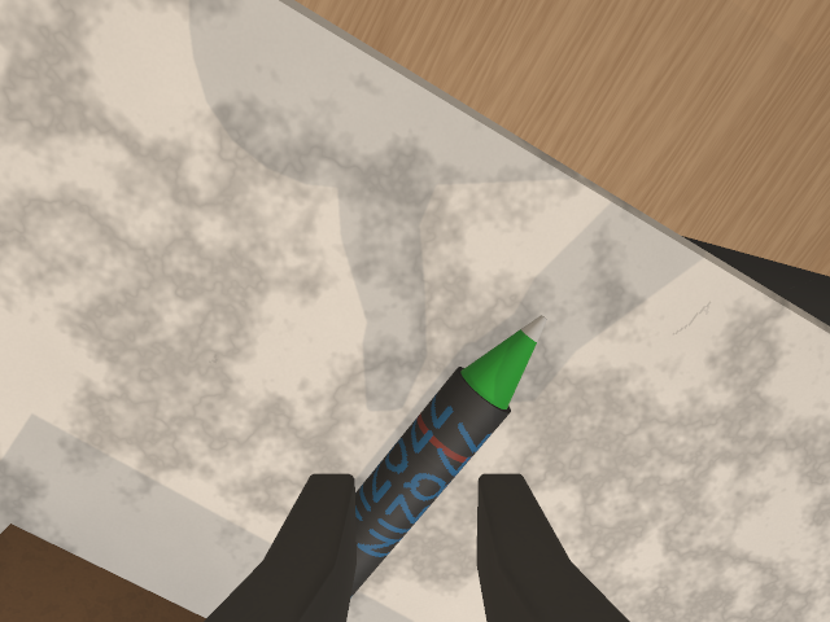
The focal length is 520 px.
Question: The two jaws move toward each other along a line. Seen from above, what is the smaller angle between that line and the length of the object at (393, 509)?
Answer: approx. 53°

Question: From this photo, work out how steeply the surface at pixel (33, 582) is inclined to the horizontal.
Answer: approx. 90°

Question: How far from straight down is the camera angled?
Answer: approx. 18°

